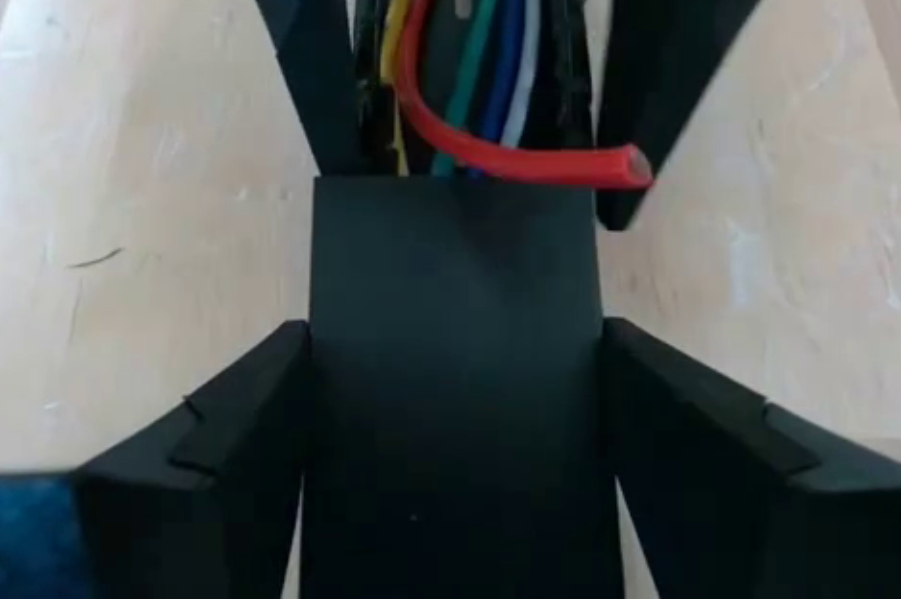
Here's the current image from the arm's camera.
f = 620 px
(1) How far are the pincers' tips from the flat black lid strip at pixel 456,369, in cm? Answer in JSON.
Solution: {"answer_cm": 1.5}
